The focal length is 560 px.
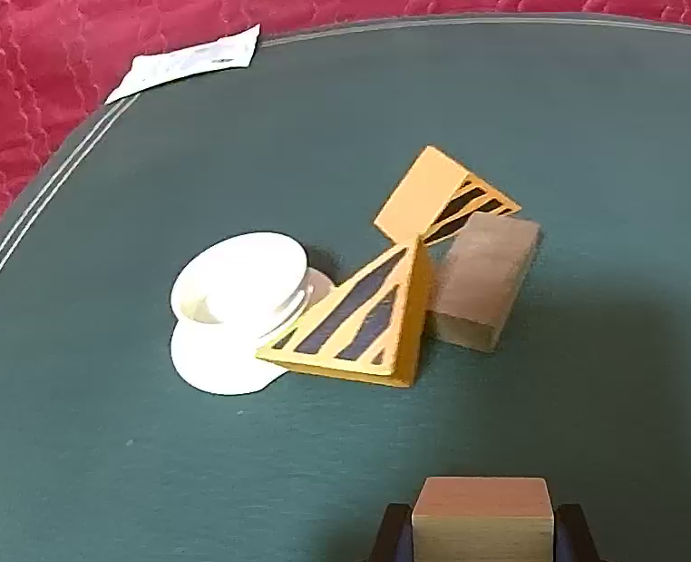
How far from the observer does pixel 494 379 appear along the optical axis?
6.62 inches

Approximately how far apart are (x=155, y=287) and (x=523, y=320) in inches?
6.19

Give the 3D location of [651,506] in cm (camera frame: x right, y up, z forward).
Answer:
(8.0, -5.9, 12.3)

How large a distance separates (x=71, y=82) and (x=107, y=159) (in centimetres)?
33.2

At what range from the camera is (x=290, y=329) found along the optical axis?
159mm

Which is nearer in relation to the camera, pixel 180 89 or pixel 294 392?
pixel 294 392

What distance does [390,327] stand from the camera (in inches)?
5.89

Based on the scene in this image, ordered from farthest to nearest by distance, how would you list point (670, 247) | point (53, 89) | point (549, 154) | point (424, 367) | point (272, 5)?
point (53, 89) > point (272, 5) > point (549, 154) > point (670, 247) > point (424, 367)

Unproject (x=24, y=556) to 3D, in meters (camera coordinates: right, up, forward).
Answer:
(-0.114, -0.081, 0.148)

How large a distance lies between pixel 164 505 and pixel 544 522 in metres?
0.11

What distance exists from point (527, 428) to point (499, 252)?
68 millimetres

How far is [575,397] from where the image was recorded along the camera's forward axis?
0.16 meters

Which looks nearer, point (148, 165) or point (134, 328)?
point (134, 328)

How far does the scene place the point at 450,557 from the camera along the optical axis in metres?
0.10

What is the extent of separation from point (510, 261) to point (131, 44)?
0.58 m

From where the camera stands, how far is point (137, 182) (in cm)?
33.2

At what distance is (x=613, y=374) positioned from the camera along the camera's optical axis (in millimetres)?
160

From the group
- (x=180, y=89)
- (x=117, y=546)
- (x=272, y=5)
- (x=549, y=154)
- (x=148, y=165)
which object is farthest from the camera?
(x=272, y=5)

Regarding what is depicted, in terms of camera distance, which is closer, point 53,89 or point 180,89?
point 180,89

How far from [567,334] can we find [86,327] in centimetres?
19.8

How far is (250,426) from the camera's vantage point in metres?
0.17

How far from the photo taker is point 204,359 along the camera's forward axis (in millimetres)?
185

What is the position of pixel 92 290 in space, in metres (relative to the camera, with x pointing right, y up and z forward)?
(-0.123, 0.000, 0.250)
